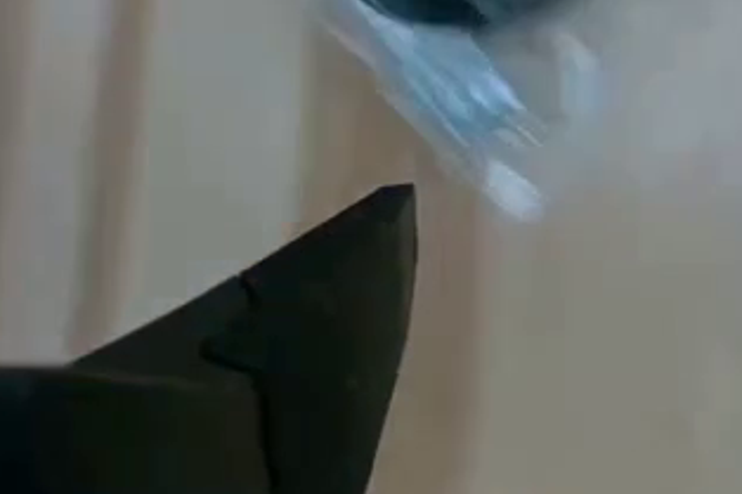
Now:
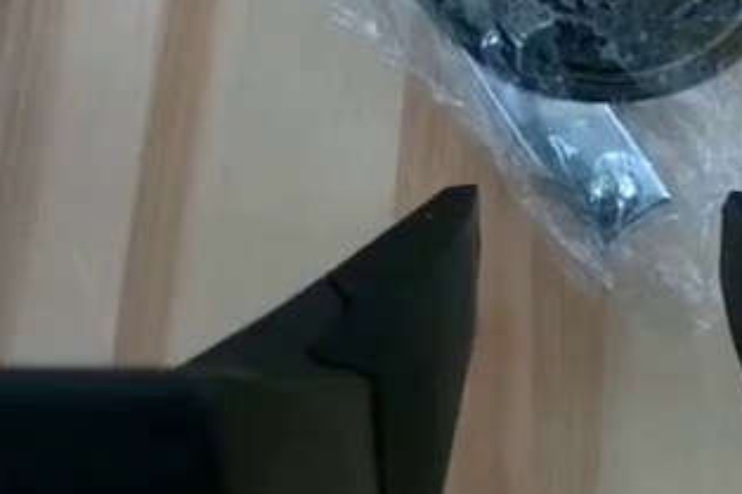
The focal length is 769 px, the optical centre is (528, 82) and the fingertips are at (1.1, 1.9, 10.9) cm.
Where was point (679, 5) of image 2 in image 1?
out of view
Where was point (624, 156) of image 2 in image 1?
[485, 76]
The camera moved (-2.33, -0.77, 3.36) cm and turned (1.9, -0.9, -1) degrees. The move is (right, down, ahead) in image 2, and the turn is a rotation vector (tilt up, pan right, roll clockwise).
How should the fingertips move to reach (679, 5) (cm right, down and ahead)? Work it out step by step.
Same point in image 1: out of view, so can't triangulate
Estimated depth ≈ 13.6 cm
Right of the camera = (x - centre x) · depth / focal length = (679 - 528) · 13.6 / 769 = 2.7 cm
Down from the camera = (y - centre y) · depth / focal length = (5 - 82) · 13.6 / 769 = -1.4 cm
Offset = (right, down, depth) - fingertips = (2.7, -1.4, 13.6) - (1.1, 1.9, 10.9) = (1.6, -3.3, 2.7) cm
Between the fingers? no
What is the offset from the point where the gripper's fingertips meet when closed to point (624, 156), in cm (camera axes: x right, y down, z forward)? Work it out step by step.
Same point in image 1: (485, 76)
Lens distortion: small
With the camera's turn undone = (485, 76) rotated by (-1.9, 0.9, 1) degrees = (497, 101)
Shift in x = 497 - 624 = -127 px
Pixels from centre = 497 - 528 = -31 px
Depth = (focal length · move right - pixels from centre · move ahead) / shift = (769 · (-2.33) - (-31) · 3.36) / (-127) = (-1791.77 - (-104.16)) / (-127) = -1687.61 / (-127) = 13.3 cm
Right of the camera = (x - centre x) · depth / focal length = (624 - 528) · 13.3 / 769 = 1.7 cm
Down from the camera = (y - centre y) · depth / focal length = (156 - 82) · 13.3 / 769 = 1.3 cm
Offset = (right, down, depth) - fingertips = (1.7, 1.3, 13.3) - (1.1, 1.9, 10.9) = (0.6, -0.6, 2.4) cm
Between the fingers? no
